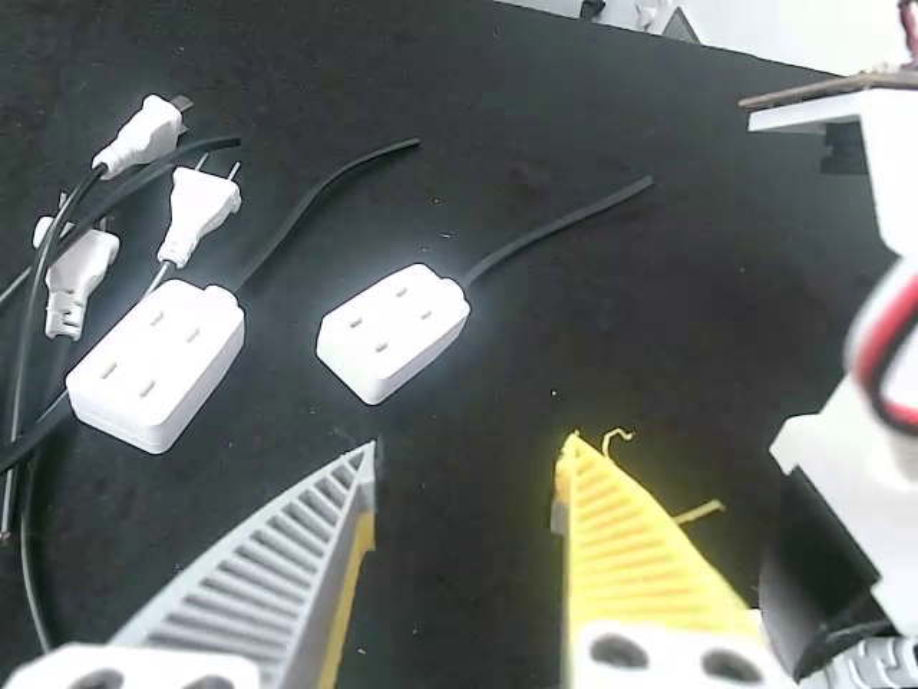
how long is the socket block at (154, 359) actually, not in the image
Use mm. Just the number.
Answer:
55
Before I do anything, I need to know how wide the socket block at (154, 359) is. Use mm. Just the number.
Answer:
33
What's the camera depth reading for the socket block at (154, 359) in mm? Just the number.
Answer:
186
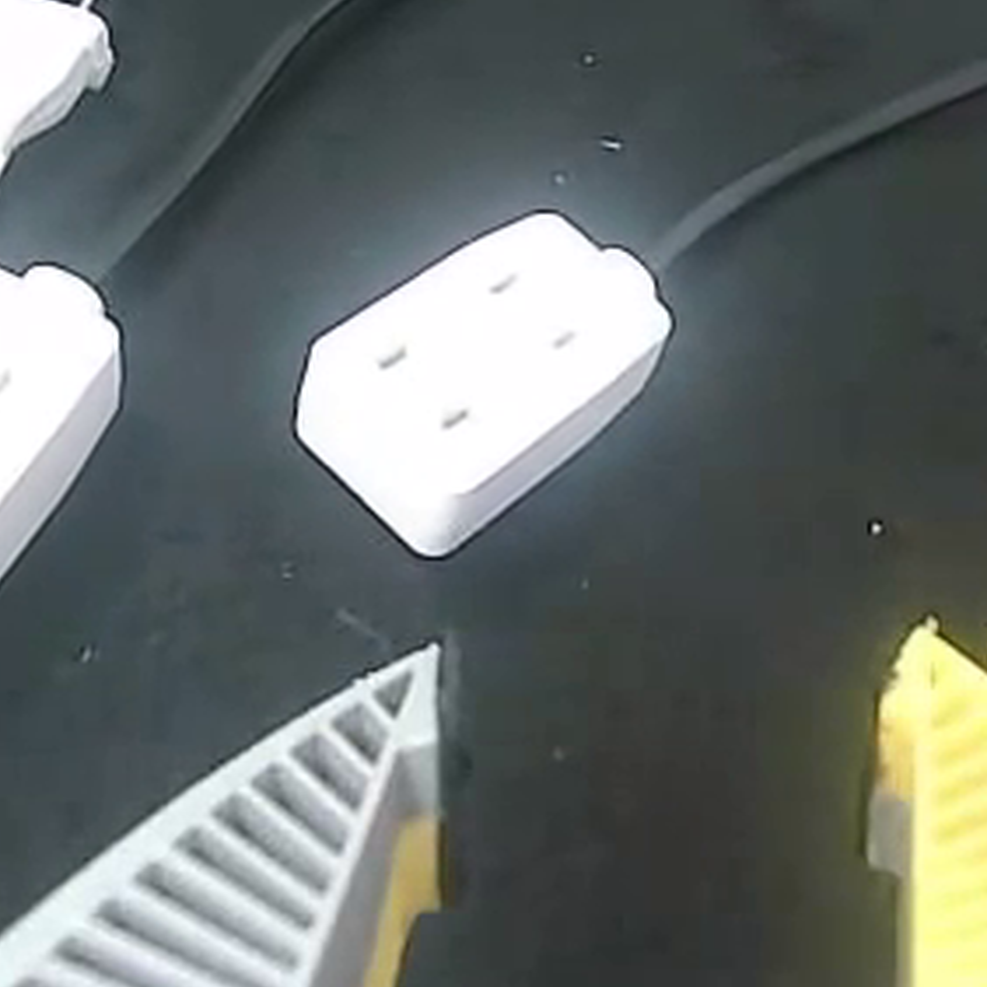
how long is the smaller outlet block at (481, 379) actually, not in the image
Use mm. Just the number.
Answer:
54
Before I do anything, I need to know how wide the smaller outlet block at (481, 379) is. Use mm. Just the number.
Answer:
32
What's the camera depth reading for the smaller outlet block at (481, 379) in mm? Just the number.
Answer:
212
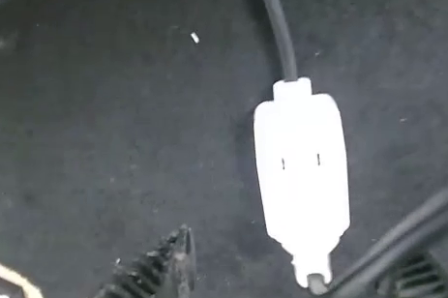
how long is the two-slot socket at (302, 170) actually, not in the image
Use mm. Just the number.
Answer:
68
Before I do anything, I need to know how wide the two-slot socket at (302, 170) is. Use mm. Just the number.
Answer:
31
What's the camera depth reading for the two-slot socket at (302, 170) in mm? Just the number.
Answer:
150
